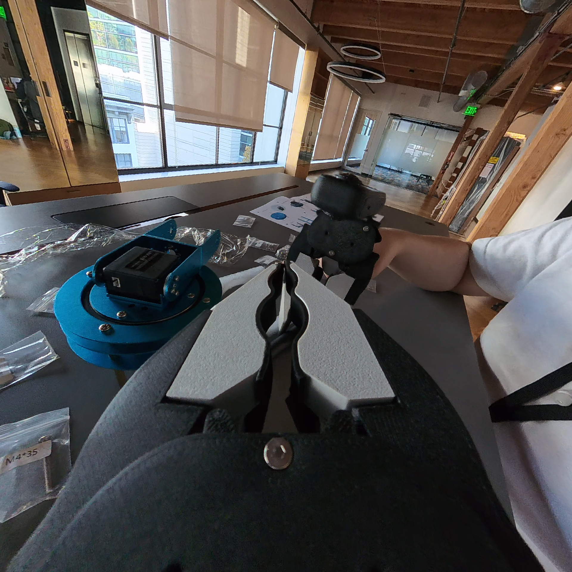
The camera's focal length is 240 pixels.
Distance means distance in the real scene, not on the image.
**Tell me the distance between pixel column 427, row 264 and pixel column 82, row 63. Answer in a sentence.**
I'd say 3220 mm.

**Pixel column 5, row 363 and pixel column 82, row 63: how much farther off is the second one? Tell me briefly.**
By about 1872 mm.

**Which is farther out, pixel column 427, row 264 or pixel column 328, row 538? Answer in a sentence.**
Pixel column 427, row 264, it's more distant.

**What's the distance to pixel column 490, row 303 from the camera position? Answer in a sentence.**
Its depth is about 2963 mm.

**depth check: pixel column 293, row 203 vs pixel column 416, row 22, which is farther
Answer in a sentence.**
My answer is pixel column 416, row 22.

